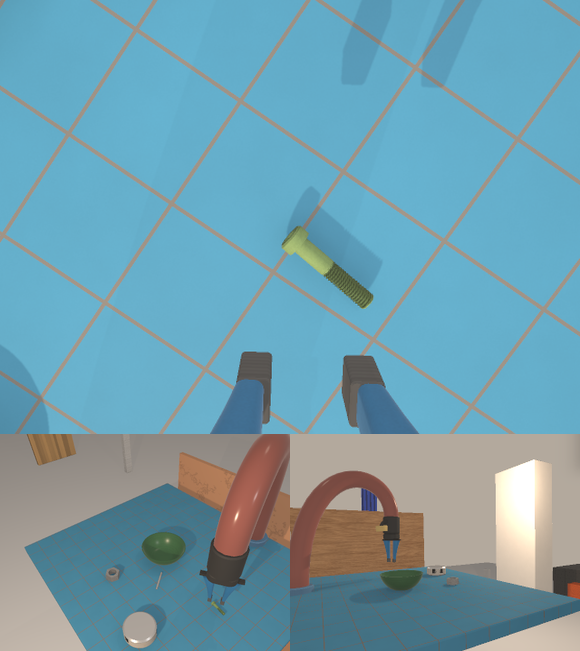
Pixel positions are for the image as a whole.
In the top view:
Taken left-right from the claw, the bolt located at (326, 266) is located 11 millimeters right.
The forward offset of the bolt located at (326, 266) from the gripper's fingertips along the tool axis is 51 millimeters.
